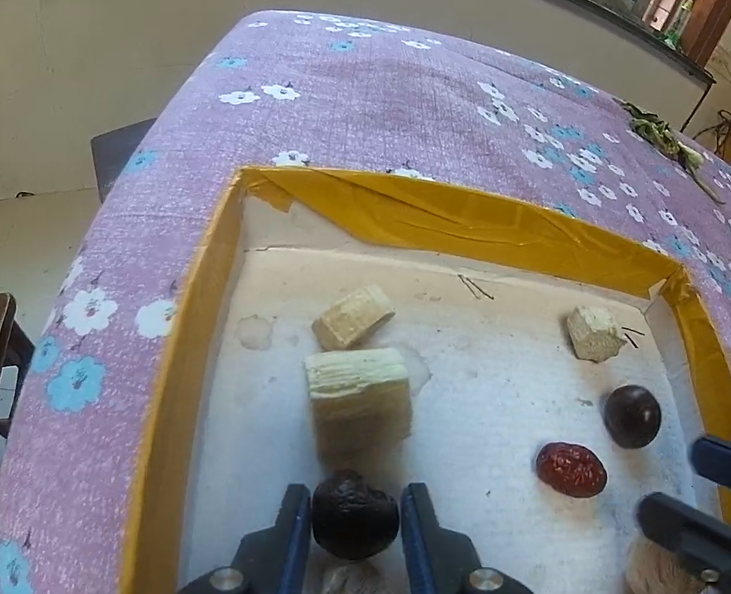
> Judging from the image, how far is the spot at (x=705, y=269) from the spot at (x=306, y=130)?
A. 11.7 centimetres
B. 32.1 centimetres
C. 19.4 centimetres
B
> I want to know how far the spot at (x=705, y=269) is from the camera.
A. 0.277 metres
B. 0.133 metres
A
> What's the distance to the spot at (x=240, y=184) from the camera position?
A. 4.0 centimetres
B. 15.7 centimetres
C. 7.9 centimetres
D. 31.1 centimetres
B
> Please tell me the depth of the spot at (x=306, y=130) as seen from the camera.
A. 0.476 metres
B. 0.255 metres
B
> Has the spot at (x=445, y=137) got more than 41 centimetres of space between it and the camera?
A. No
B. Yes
A
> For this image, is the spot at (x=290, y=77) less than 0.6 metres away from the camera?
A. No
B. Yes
B
